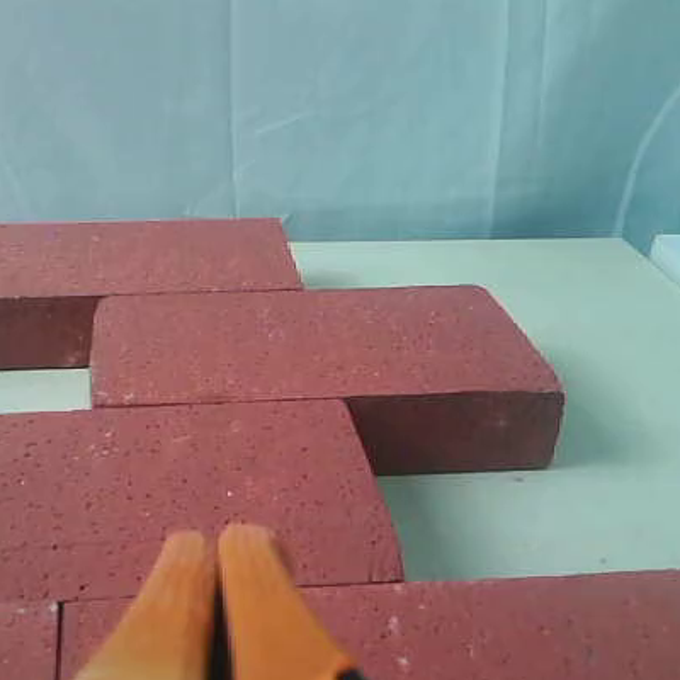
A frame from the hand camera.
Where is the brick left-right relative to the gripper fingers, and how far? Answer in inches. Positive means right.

-2.0

